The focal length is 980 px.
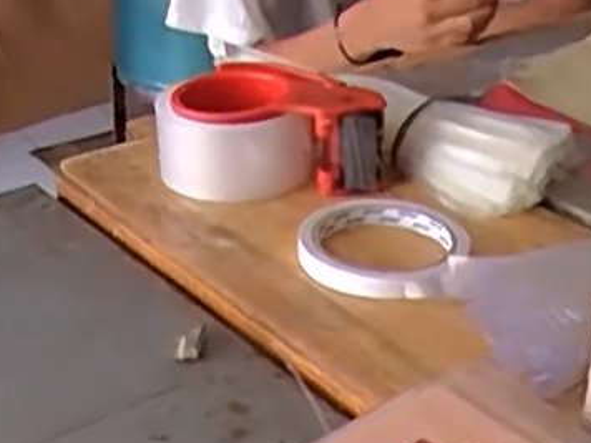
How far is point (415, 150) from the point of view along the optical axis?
646 millimetres

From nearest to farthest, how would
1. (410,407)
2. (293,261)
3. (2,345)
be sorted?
(410,407), (2,345), (293,261)

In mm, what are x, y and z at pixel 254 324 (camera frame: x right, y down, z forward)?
(-21, 53, 504)

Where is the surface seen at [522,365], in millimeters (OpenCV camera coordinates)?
(104, 66, 444)

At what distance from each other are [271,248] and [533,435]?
0.239 m

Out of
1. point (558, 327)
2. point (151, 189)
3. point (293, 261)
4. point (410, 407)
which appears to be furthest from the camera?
point (151, 189)

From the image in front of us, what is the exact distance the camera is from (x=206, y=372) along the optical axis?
0.471 m

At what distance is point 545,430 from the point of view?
0.368 meters

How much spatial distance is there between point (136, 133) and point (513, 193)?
27.5 centimetres

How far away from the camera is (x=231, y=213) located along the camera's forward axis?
605mm

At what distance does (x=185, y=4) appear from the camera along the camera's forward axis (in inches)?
45.71

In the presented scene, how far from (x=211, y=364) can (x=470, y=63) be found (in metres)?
0.512

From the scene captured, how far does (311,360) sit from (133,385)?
0.086 m

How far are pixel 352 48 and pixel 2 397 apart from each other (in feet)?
1.964

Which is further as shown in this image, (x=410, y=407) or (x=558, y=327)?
(x=558, y=327)

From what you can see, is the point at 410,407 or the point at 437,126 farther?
the point at 437,126

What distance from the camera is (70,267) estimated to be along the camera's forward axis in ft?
1.843

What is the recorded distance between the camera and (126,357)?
0.483 meters

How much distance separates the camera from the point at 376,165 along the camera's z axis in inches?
24.28

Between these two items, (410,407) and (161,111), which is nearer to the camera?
(410,407)

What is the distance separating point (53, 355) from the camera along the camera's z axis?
482 millimetres

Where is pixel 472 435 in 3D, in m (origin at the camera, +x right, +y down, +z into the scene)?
(0.066, 0.080, 0.363)

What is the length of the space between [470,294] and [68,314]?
211 mm
